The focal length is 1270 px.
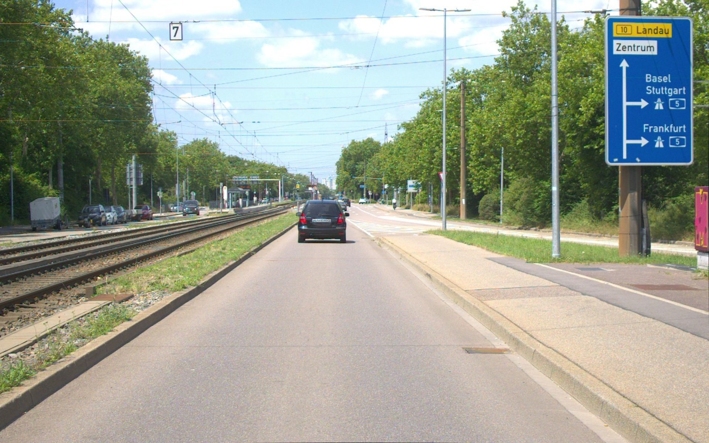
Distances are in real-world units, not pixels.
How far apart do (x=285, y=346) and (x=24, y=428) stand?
503cm

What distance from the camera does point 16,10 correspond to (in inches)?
2852

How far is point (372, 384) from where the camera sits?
10520 mm

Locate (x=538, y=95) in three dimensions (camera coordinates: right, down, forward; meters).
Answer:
(10.68, -6.88, 72.42)

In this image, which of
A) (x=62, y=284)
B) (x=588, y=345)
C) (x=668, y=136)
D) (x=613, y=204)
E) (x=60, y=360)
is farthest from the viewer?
(x=613, y=204)

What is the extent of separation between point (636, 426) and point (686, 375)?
6.16 feet

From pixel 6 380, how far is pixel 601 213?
6372cm

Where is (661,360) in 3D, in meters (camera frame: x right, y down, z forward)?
(2.59, 1.20, 10.59)

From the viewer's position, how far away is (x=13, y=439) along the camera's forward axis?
790 centimetres

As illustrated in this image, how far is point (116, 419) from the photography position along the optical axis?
8676 mm

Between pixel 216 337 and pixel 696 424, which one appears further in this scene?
pixel 216 337

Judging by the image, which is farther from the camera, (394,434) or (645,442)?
(394,434)

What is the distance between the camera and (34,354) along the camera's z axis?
454 inches

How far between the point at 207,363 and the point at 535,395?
3296mm

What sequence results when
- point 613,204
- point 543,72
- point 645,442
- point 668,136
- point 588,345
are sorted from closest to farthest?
point 645,442 < point 588,345 < point 668,136 < point 613,204 < point 543,72

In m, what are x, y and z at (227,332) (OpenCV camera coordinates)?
(-1.42, 1.31, 14.45)

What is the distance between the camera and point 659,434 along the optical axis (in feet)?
24.8

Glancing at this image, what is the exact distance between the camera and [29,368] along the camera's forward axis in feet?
31.9

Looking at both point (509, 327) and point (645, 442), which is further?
point (509, 327)

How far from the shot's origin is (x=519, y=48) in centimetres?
7671

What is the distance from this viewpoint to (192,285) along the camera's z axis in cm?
1977

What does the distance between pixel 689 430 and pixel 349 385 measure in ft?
11.5

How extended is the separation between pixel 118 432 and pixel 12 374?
70.7 inches
